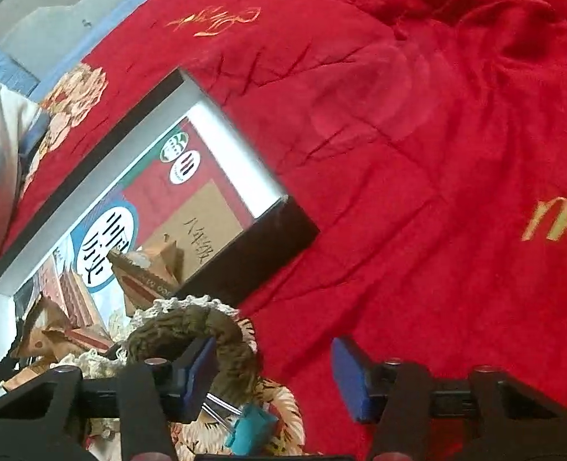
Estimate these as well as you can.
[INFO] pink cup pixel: Pink cup not found.
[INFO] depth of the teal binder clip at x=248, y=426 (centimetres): 17.1
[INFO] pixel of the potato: Not visible.
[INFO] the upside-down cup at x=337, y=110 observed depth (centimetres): Not in frame.
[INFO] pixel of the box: x=282, y=231
